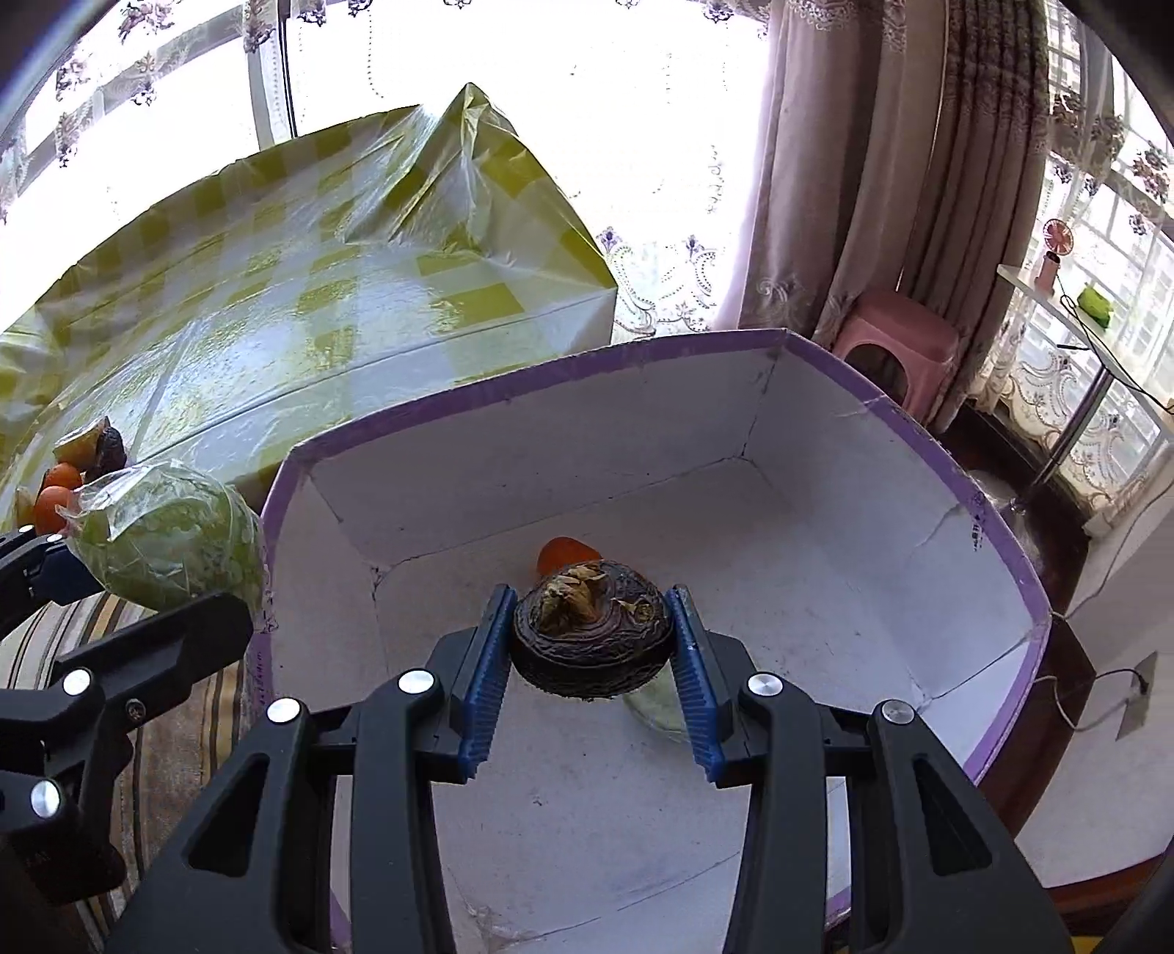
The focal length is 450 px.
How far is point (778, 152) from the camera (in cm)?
69.8
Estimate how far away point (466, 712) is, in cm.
7.2
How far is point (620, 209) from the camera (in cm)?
84.2
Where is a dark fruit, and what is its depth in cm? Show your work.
Location: (593, 630)
Opposite edges: (510, 651), (666, 612)
Size in the image = √((666 - 510)² + (651 - 612)²) = 161 px
Physical size ≈ 3.8 cm
Distance = focal length · physical size / size in the image = 450 · 3.8 / 161 = 10.6 cm
